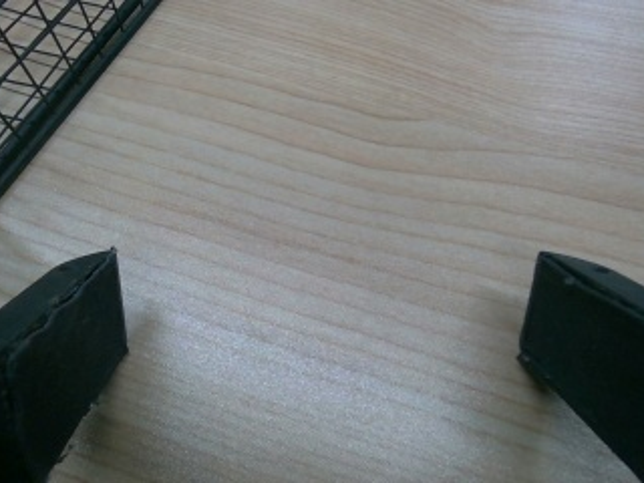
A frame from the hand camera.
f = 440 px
What's the range from the camera to the point at (385, 113)? 5.2 inches
What's the range from the camera to the point at (131, 198)? 4.4 inches
What's the range from the camera to the point at (258, 373)? 3.7 inches
